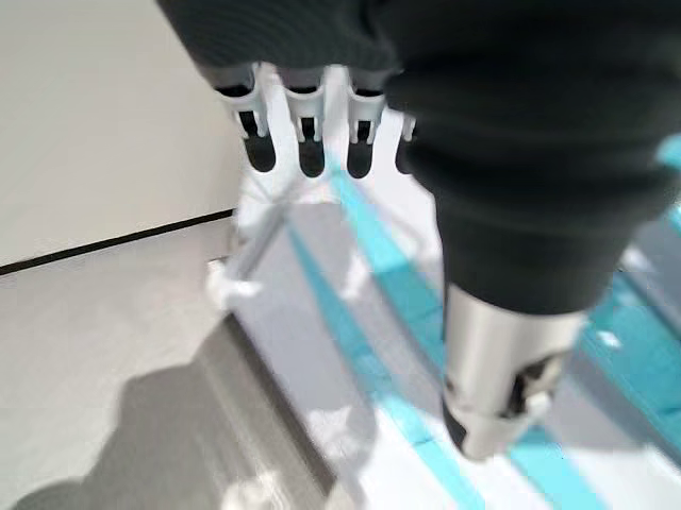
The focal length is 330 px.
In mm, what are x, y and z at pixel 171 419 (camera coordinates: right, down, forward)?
(-276, 234, 555)

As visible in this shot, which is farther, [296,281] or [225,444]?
[225,444]

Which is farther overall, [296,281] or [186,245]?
[186,245]

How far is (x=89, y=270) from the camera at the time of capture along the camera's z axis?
2.008 ft

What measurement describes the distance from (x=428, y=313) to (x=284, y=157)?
0.728 ft

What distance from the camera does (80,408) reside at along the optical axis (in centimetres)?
50.9

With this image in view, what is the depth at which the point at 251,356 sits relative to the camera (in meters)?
0.67

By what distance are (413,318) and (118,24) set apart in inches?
17.73

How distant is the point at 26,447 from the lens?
1.505 ft

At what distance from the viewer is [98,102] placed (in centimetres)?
42.4

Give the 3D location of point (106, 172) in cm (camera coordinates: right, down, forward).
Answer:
(-35.8, -16.9, 51.8)

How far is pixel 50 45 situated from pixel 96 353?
0.44 m

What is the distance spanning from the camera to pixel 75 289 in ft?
1.92

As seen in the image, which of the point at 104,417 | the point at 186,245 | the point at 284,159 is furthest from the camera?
the point at 186,245

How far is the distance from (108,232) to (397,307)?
602 millimetres

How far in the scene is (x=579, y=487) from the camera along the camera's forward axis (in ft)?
0.77

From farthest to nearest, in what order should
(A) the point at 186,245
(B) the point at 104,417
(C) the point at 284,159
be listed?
(A) the point at 186,245
(B) the point at 104,417
(C) the point at 284,159

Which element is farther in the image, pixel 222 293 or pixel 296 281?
pixel 222 293

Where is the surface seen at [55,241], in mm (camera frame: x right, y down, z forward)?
(-490, -68, 580)

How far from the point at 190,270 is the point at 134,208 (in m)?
0.16

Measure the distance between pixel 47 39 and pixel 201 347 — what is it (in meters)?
0.48

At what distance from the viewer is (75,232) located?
23.06 inches

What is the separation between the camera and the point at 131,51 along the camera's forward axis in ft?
1.30
